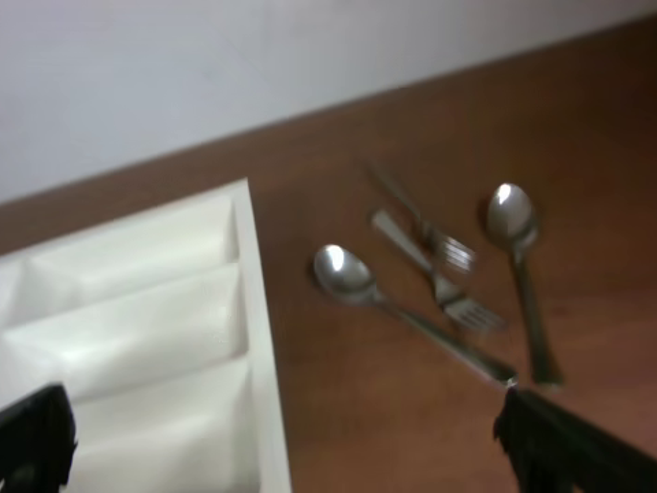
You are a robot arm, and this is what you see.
Of the two, pixel (598, 322) and pixel (151, 315), which one is farther back? Answer in a sentence.
Answer: From the camera's viewpoint, the farther of pixel (598, 322) and pixel (151, 315) is pixel (151, 315).
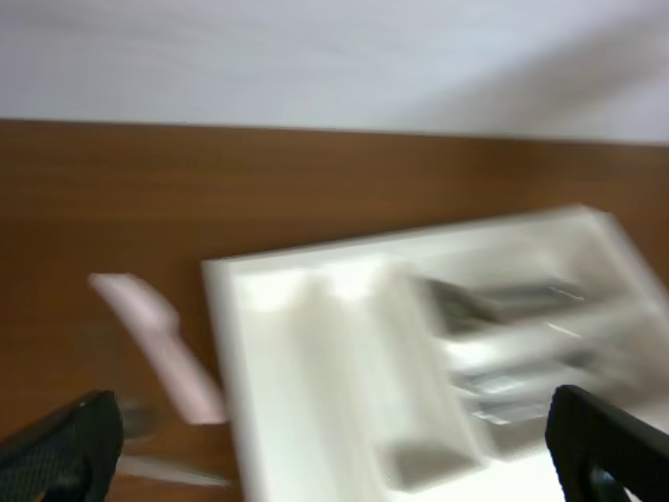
Of the two, pixel (646, 428) and pixel (87, 317), which one is farther back? Answer in a sentence.
Answer: From the camera's viewpoint, the farther of pixel (646, 428) and pixel (87, 317) is pixel (87, 317).
